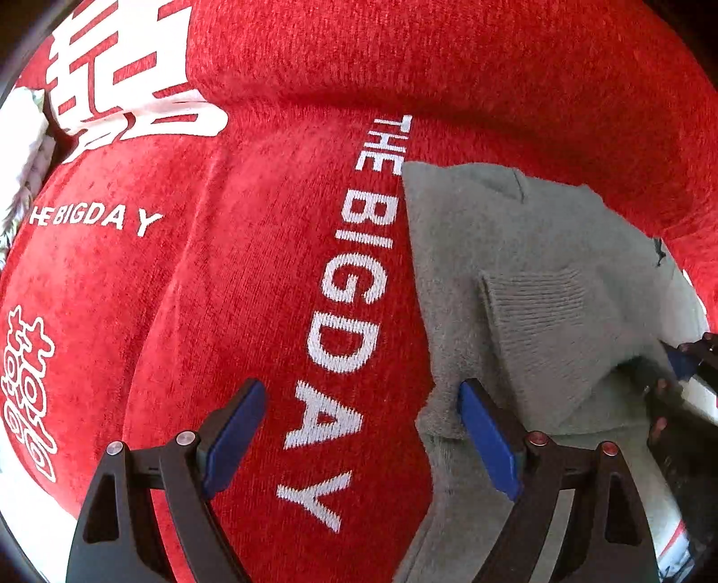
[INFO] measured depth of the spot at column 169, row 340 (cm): 15
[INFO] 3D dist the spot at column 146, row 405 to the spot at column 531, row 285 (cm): 25
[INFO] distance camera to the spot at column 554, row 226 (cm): 15
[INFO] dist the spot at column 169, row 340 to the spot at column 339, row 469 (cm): 13
